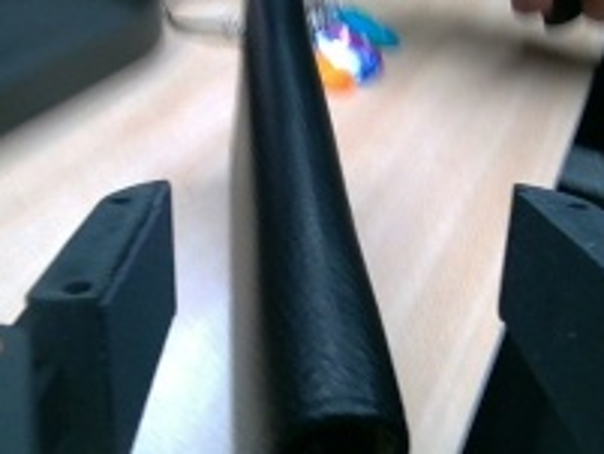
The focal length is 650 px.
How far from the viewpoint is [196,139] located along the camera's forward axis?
318mm

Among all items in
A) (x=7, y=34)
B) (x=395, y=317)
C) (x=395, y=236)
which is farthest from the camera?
(x=7, y=34)

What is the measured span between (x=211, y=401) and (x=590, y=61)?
1.169ft

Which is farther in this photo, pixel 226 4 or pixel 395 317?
pixel 226 4

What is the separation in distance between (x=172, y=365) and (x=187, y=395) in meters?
0.013

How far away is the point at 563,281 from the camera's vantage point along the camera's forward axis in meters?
0.089

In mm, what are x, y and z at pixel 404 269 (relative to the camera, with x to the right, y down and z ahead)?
(40, 16, 263)

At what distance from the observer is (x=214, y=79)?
36.6 cm

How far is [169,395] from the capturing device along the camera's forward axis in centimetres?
20.7

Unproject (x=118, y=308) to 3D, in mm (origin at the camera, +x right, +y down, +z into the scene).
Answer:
(-22, 9, 76)

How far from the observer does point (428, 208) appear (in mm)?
294

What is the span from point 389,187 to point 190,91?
4.98 inches

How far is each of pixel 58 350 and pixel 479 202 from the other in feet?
0.833

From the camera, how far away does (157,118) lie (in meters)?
0.329

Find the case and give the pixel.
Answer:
(302, 272)

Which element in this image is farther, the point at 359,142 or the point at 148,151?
the point at 359,142

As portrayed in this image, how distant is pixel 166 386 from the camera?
209 millimetres

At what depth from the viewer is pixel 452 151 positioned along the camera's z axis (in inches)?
13.08
